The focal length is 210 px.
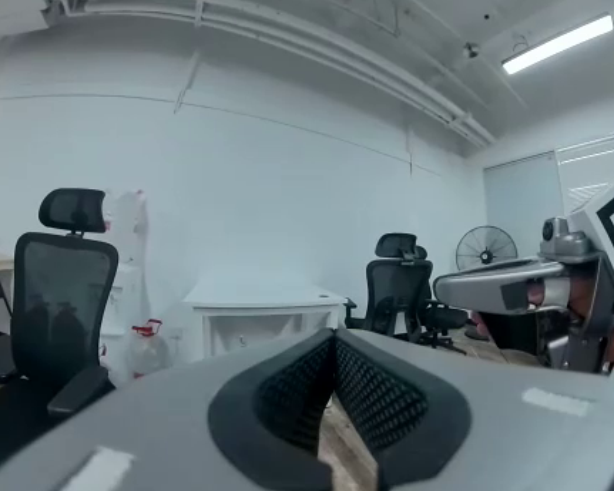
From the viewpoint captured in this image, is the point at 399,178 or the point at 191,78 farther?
the point at 399,178

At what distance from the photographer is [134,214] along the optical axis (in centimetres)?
119.9

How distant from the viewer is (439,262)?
91.38 inches

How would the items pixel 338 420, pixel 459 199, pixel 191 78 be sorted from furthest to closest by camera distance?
pixel 459 199
pixel 191 78
pixel 338 420

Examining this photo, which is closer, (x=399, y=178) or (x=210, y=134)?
(x=210, y=134)

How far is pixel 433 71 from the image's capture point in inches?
77.14

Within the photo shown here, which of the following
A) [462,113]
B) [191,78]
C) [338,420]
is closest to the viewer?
[338,420]

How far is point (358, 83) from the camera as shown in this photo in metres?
1.97

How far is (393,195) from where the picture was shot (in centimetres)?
208.8

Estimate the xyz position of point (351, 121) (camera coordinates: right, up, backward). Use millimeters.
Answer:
(425, 1242, -1921)

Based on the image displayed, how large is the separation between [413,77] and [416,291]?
1886 millimetres

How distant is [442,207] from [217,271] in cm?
258.2

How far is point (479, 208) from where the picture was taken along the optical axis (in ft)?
8.08

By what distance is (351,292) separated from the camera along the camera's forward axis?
6.235 feet

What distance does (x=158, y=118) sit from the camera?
1329 millimetres

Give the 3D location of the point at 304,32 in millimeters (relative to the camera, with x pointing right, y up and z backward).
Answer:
(-63, 1640, -1222)

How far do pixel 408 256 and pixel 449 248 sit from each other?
1.59 metres

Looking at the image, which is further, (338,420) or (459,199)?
(459,199)

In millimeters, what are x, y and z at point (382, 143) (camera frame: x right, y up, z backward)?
(794, 1096, -2055)

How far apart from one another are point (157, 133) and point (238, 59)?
995 millimetres

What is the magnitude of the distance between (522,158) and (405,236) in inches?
94.05

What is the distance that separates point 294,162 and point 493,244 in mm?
2439

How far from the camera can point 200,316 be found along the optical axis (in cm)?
99.3
